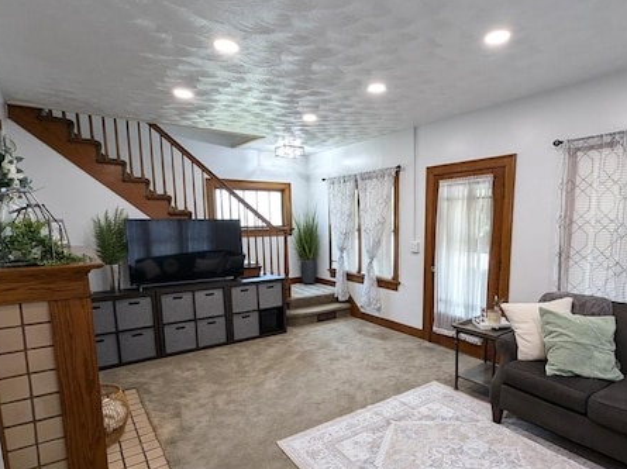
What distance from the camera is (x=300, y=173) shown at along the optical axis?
21.7 ft

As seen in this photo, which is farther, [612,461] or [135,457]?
[135,457]

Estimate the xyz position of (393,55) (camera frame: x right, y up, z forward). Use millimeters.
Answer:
(558, 1179, 2578)

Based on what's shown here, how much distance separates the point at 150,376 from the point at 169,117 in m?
2.70

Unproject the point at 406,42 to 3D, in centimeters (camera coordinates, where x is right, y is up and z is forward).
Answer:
(59, 117, 239)

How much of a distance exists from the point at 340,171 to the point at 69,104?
323cm

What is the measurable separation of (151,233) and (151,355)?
4.30 feet

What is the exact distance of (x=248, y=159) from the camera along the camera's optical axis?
20.6 ft

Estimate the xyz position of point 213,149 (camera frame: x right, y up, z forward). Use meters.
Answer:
(-1.43, 1.23, 6.07)

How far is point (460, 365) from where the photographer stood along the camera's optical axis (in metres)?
3.55

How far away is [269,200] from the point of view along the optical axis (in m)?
6.57

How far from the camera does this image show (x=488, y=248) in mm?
3636

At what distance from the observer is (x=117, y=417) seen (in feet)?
8.58

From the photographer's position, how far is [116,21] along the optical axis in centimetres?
235

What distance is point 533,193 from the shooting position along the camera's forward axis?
3220 millimetres

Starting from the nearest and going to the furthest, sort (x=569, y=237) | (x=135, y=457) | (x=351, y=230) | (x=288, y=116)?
(x=135, y=457), (x=569, y=237), (x=288, y=116), (x=351, y=230)

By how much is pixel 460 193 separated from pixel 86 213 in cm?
393

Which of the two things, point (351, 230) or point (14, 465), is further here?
point (351, 230)

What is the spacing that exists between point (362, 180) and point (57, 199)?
135 inches

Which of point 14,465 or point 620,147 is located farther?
point 620,147

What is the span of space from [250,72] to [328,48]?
2.35 ft

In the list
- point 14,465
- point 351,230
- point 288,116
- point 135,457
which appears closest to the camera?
point 14,465

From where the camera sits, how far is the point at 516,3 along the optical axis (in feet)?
6.16
